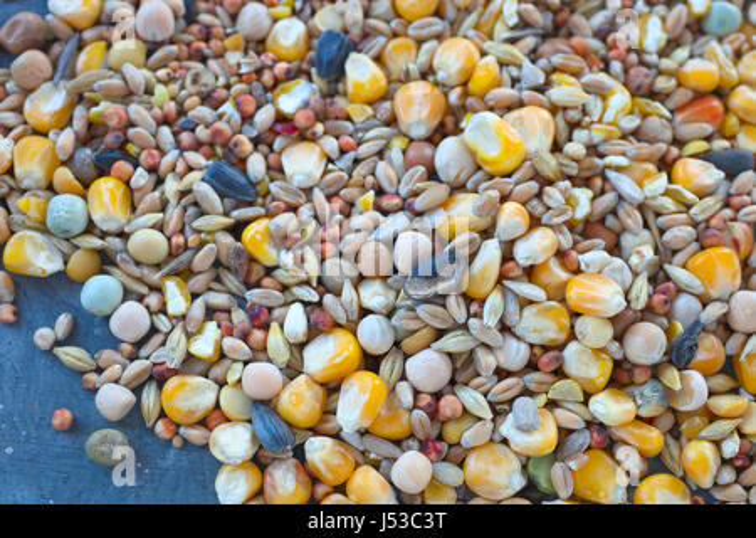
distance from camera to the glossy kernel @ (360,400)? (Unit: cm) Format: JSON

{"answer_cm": 17.1}

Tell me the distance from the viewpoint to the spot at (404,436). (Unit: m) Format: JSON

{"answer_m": 0.175}

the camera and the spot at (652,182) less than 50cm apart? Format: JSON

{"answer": true}

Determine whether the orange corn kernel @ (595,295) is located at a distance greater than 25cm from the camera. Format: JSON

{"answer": false}

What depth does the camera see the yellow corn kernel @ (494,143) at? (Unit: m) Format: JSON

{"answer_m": 0.180}

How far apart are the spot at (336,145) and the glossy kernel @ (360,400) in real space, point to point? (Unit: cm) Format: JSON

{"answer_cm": 4.6}

